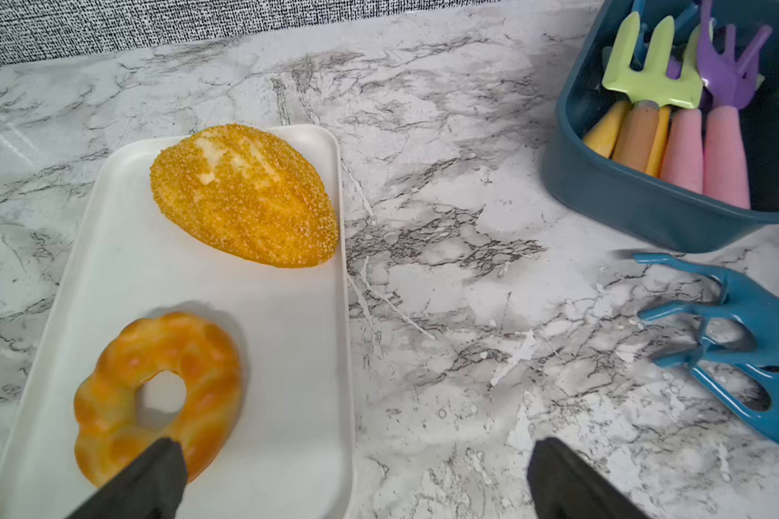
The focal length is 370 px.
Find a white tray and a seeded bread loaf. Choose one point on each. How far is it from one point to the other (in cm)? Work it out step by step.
White tray: at (295, 366), depth ~ 25.0 cm
Seeded bread loaf: at (244, 197), depth ~ 25.7 cm
Gap in the image plane ~ 11.5 cm
Depth gap = 25.7 - 25.0 = 0.7 cm
Straight-line distance = sqrt(gap in the image plane**2 + depth gap**2) = sqrt(11.5**2 + 0.7**2) = 11.5 cm
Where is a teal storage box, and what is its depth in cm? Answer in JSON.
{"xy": [635, 214], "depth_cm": 25.7}
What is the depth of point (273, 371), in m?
0.25
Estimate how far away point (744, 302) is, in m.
0.24
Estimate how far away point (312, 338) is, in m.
0.26
